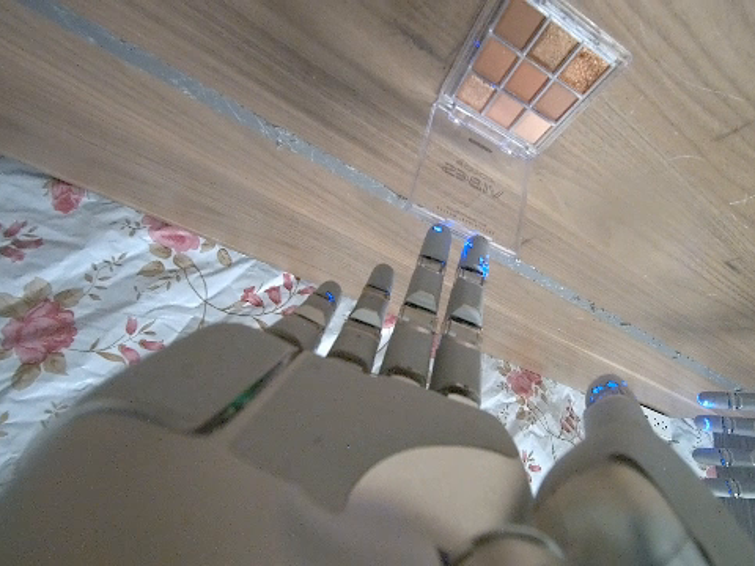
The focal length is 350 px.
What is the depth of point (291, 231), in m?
0.386
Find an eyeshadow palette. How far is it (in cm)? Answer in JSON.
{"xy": [540, 60], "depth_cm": 17.2}
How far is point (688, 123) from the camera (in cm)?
18.9
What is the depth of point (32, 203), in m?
0.384
